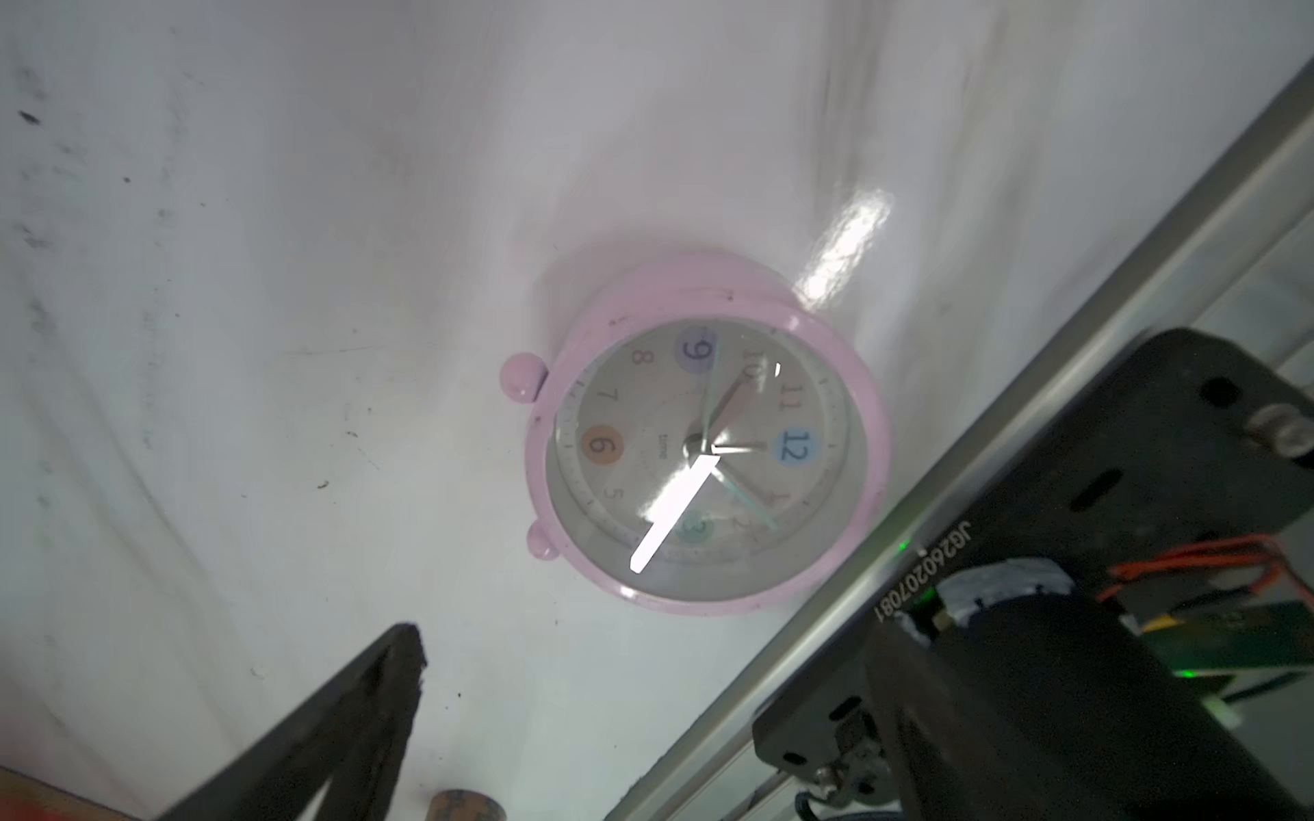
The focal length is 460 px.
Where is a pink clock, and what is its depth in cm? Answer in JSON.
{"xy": [709, 437], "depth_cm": 12.7}
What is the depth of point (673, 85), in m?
0.11
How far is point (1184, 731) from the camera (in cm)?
10.4
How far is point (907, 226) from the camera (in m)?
0.12
